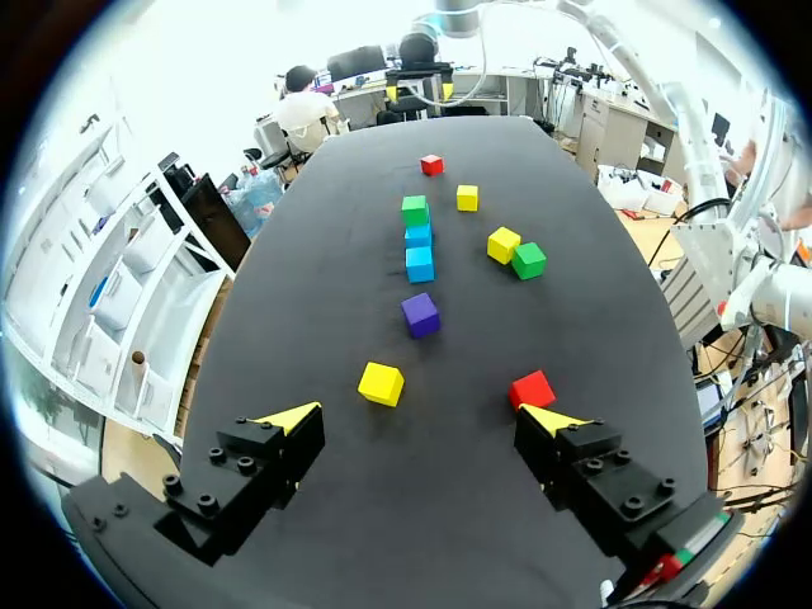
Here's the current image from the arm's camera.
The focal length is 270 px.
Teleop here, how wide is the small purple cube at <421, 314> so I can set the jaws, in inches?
1.3 inches

